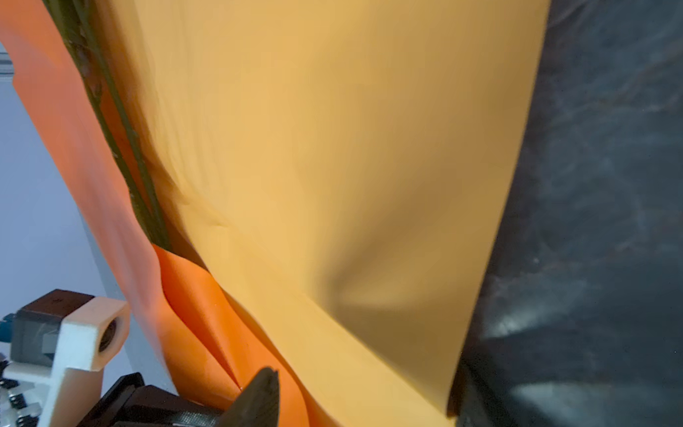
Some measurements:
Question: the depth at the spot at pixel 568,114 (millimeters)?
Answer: 60

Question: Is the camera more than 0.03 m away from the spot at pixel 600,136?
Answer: yep

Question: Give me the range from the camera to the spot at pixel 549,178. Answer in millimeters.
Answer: 66

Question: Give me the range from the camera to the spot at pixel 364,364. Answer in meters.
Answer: 0.122

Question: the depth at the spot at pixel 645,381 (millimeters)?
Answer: 63

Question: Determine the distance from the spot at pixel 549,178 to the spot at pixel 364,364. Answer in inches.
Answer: 3.5

